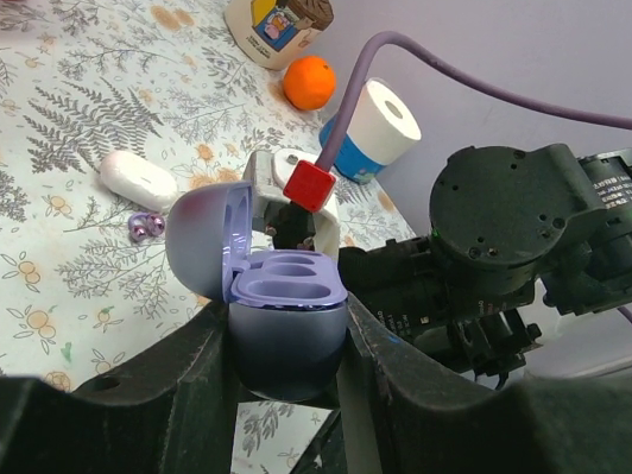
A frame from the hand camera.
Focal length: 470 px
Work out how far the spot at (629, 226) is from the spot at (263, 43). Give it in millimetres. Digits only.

544

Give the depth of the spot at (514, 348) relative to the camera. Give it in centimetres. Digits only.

46.8

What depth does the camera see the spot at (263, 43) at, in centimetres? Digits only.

66.0

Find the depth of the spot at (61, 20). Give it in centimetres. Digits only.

43.3

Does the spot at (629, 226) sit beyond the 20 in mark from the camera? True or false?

false

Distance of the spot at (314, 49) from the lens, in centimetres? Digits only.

80.1

